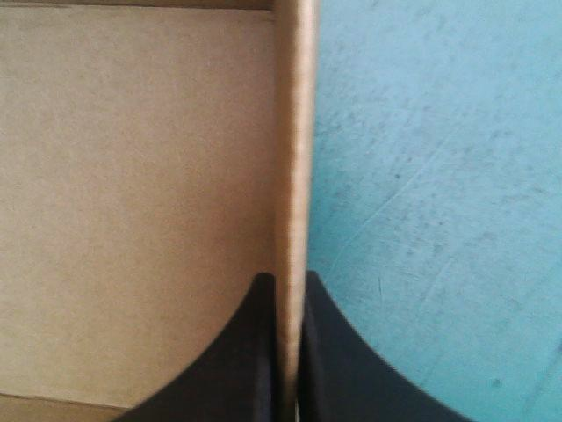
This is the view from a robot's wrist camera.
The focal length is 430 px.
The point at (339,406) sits 6 cm from the camera.
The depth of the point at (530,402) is 22 cm.
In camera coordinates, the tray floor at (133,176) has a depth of 17 cm.
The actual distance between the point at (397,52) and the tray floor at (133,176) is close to 13 cm.
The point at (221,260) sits 18 cm from the camera.
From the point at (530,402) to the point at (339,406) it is 21 cm.
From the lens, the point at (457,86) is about 20 cm away.
